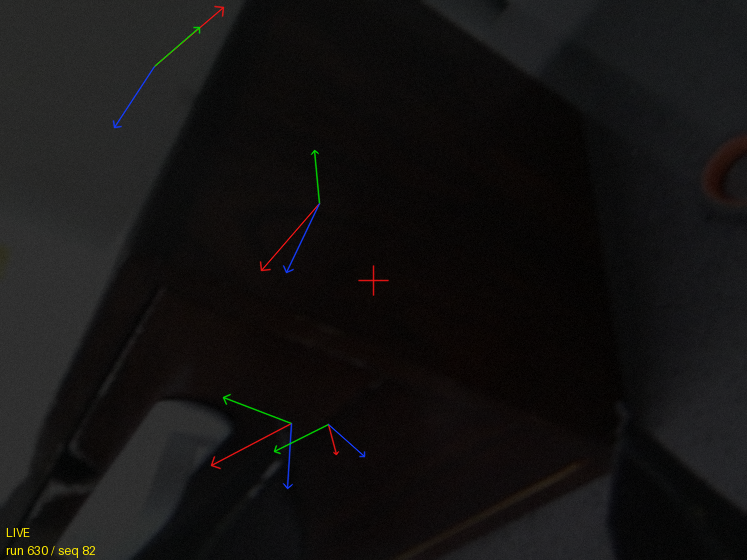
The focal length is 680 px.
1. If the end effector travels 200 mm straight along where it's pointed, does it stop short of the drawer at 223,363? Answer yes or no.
no
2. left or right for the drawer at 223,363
left
